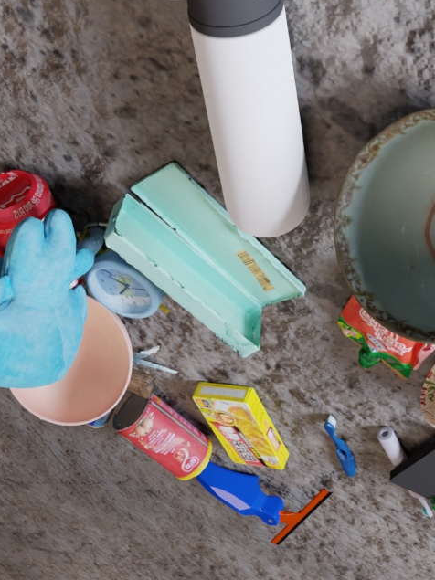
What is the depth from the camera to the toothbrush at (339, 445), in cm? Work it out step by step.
Opposite edges: (327, 416), (355, 476)
True size across the line of sight ≈ 7.9 cm
Size in the image = √((355 − 327)² + (476 − 416)²) = 66 px
Focal length ≈ 840 px
Distance = focal length × true size / size in the image = 840 × 7.9 / 66 = 100.5 cm
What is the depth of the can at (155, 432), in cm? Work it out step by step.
Opposite edges: (120, 402), (205, 467)
True size across the line of sight ≈ 14.0 cm
Size in the image = √((205 − 120)² + (467 − 402)²) = 107 px
Distance = focal length × true size / size in the image = 840 × 14.0 / 107 = 109.9 cm
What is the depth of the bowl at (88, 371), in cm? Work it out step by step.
Opposite edges: (120, 319), (37, 417)
True size across the line of sight ≈ 14.8 cm
Size in the image = √((120 − 37)² + (417 − 319)²) = 128 px
Distance = focal length × true size / size in the image = 840 × 14.8 / 128 = 97.1 cm
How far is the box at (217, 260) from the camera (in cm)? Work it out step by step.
Opposite edges: (109, 218), (260, 343)
True size across the line of sight ≈ 18.2 cm
Size in the image = √((260 − 109)² + (343 − 218)²) = 196 px
Distance = focal length × true size / size in the image = 840 × 18.2 / 196 = 78.0 cm
